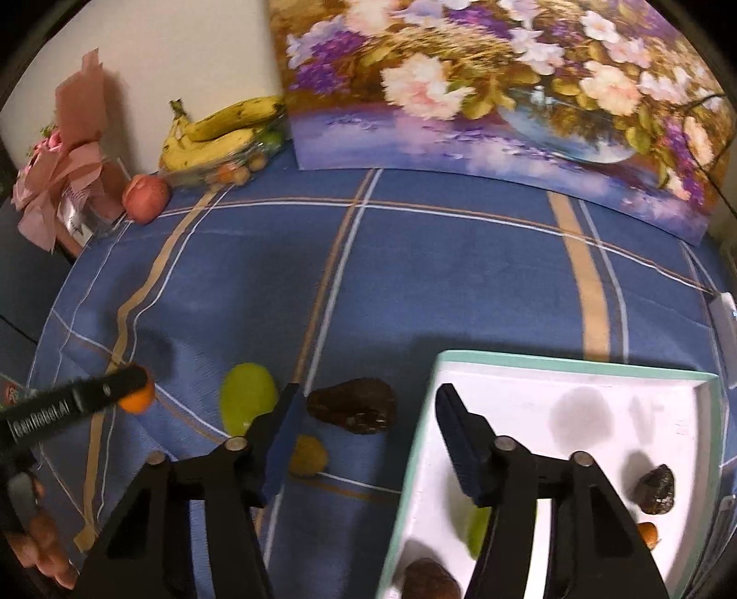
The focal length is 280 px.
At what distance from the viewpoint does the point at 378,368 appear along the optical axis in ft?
0.583

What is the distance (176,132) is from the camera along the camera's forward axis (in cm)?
28.0

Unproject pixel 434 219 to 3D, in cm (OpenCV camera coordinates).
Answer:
(5.8, -8.4, 23.0)

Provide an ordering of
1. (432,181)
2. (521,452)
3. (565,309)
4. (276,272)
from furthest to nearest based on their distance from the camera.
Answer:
(432,181)
(276,272)
(565,309)
(521,452)

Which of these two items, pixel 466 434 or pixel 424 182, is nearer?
pixel 466 434

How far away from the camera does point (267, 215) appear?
0.265 metres

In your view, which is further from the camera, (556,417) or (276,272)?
(276,272)

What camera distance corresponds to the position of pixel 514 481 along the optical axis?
0.173 ft

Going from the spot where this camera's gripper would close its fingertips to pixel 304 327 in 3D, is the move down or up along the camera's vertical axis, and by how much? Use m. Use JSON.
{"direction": "up", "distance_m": 0.028}

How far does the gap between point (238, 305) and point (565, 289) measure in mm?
261

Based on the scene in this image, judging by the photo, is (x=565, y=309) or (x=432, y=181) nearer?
(x=565, y=309)

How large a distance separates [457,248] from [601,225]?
0.586 ft

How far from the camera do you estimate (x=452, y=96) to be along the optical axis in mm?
199

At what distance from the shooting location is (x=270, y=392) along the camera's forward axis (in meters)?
0.159

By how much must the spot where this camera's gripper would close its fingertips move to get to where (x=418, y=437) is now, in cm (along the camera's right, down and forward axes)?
(2.5, 2.4, 0.1)

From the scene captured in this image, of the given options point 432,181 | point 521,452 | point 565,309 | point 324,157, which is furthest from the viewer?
point 324,157

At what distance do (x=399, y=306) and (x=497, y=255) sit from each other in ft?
0.297

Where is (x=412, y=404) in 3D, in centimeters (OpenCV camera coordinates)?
(2.7, 5.4, 16.5)

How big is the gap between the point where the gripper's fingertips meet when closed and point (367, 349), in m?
0.057

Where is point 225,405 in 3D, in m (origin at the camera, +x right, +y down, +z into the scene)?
(-0.085, 0.054, 0.149)

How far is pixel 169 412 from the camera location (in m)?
0.180

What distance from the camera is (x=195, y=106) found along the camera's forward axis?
0.283 m

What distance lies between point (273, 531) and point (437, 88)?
380mm

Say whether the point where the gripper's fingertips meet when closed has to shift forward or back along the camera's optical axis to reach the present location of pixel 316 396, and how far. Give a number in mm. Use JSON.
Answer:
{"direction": "forward", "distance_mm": 32}

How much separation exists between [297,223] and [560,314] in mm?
237

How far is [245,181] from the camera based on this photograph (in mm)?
305

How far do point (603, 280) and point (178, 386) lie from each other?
366 millimetres
